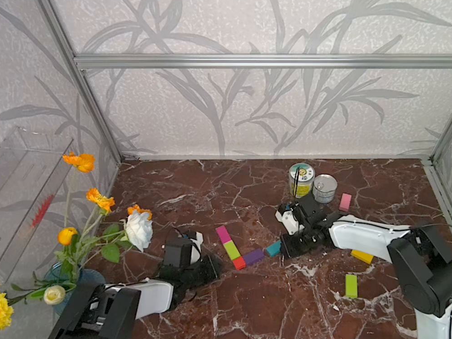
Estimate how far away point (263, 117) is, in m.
1.145
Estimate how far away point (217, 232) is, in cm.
101.2
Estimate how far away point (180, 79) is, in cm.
103.0
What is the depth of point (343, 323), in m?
0.854
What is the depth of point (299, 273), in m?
0.947
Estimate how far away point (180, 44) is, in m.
0.946
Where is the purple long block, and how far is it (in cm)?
(258, 255), 97.5 cm
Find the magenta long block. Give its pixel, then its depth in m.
(224, 235), 1.006 m
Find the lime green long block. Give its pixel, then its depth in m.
(234, 253), 0.973 m
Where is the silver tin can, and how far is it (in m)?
(324, 187), 1.075 m
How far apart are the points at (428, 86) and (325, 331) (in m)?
0.806
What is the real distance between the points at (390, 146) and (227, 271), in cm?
76.5
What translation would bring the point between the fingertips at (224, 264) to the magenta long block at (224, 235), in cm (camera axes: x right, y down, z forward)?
-0.7, -7.4, 6.3
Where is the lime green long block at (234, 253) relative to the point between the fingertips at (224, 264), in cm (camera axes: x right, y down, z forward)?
2.7, -2.6, 3.0
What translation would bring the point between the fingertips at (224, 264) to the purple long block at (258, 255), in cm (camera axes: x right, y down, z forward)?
9.6, -1.9, 3.2
